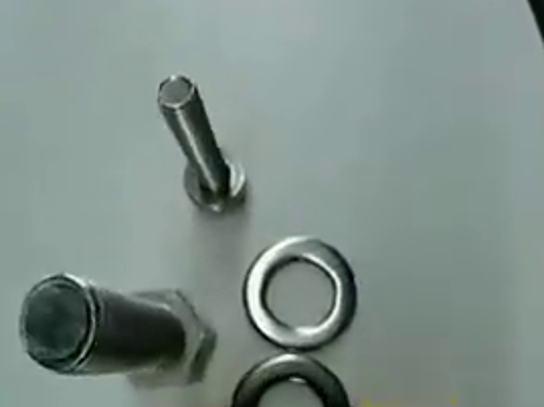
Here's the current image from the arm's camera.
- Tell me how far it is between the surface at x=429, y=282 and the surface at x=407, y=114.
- 6.4 cm
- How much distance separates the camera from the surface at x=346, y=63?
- 16.6 cm
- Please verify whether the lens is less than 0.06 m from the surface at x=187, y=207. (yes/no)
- no
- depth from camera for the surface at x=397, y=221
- 14.2 cm
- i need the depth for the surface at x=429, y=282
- 13.4 cm
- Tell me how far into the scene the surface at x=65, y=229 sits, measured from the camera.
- 14.9 cm
